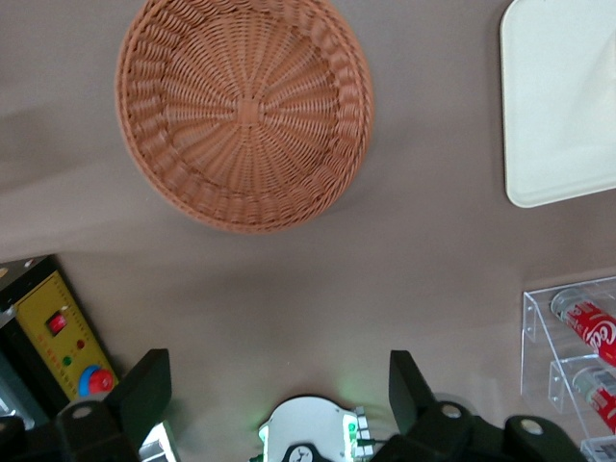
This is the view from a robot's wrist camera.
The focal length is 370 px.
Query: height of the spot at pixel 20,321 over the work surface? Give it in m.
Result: About 0.112 metres.
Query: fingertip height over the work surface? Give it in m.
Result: About 0.372 metres.
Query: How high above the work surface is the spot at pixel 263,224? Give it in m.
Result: About 0.051 metres.
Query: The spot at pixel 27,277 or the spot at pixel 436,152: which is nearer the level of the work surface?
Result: The spot at pixel 436,152.
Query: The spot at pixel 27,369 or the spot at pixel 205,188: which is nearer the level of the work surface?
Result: The spot at pixel 205,188.
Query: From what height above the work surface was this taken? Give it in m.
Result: About 0.498 metres.
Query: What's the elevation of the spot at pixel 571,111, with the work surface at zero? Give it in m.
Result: About 0.000 metres.
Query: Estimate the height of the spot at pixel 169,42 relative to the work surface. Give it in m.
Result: About 0.023 metres.
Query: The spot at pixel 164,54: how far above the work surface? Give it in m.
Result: About 0.021 metres.
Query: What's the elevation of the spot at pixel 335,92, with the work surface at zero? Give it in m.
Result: About 0.018 metres.
